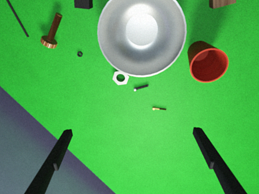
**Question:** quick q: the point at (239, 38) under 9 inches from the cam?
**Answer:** no

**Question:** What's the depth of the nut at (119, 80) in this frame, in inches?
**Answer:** Estimated at 19.8 inches.

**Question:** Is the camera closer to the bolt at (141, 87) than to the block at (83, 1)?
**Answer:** no

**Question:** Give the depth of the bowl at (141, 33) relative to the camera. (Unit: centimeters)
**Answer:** The camera is 44.1 centimeters from the bowl at (141, 33).

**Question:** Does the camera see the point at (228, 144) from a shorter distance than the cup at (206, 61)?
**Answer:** no

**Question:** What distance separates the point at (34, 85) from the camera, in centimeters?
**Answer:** The depth is 55.0 centimeters.

